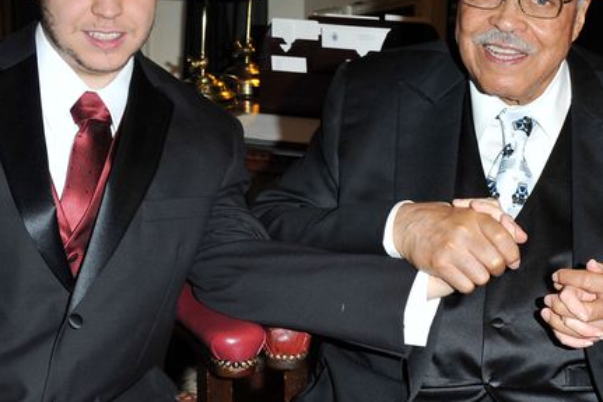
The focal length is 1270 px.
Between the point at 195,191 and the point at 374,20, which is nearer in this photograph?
the point at 195,191

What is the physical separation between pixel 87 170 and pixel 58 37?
0.65 feet

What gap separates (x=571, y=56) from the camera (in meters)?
2.15

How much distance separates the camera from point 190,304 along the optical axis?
2.01 metres

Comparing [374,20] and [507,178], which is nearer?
[507,178]

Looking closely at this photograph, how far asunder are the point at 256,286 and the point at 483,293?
0.35 m

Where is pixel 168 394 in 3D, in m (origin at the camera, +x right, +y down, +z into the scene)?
(-0.21, 0.30, 2.00)

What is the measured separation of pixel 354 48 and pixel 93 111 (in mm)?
1518

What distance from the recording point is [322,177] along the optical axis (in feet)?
7.00

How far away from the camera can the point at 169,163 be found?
1.96 meters

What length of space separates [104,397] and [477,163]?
69cm

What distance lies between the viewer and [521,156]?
204 centimetres

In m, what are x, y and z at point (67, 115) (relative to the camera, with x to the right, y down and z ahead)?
(-0.34, -0.13, 1.93)

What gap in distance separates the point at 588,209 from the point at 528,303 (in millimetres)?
184

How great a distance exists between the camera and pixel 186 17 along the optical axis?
4924mm

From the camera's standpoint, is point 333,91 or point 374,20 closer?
point 333,91

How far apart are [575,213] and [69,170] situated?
2.54 ft

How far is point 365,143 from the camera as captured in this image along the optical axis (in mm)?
2097

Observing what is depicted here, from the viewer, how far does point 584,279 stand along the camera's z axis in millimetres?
1749

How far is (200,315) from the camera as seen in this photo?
1.97m

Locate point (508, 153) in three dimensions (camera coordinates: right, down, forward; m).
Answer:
(0.34, -0.08, 2.05)
